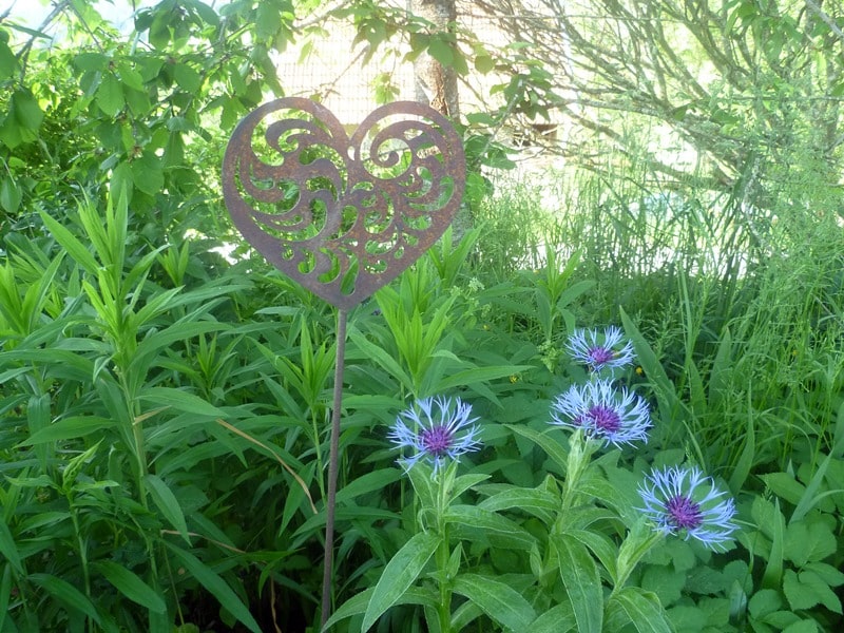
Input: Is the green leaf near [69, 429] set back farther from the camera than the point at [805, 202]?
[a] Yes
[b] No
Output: [b]
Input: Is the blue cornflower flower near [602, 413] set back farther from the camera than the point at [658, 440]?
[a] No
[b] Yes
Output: [a]
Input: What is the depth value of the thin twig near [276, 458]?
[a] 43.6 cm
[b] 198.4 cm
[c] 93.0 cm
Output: [c]
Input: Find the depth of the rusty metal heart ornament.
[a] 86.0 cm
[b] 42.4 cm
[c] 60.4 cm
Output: [a]
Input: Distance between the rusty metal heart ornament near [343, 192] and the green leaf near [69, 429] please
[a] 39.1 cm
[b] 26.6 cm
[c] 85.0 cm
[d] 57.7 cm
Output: [b]
